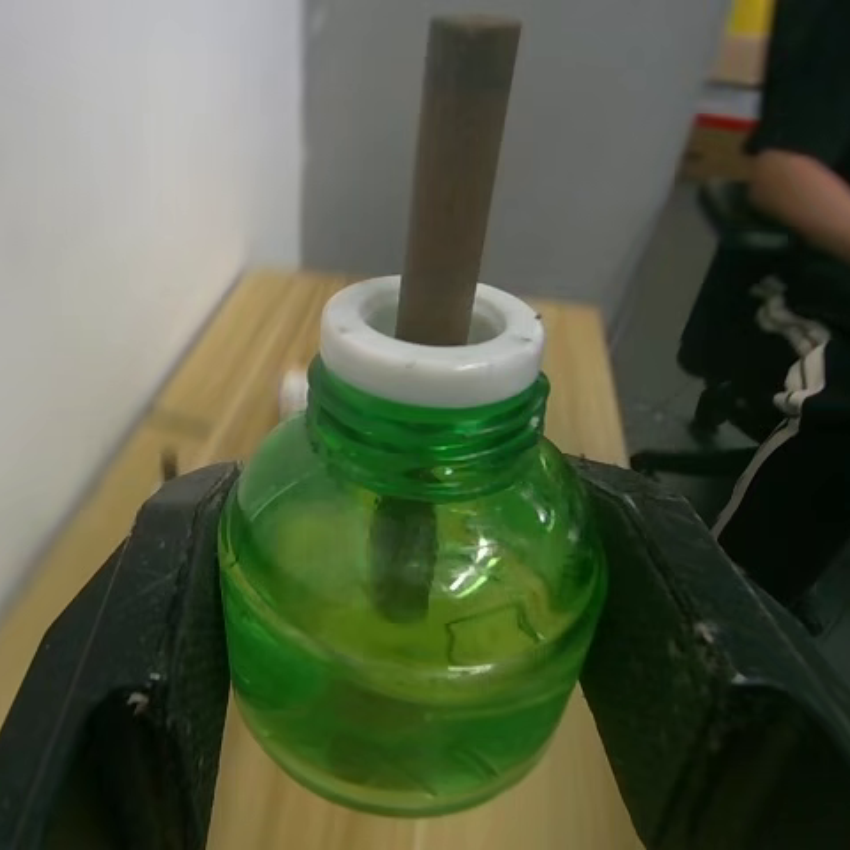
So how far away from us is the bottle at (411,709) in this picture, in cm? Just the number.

6.8

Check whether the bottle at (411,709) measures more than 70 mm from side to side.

No.

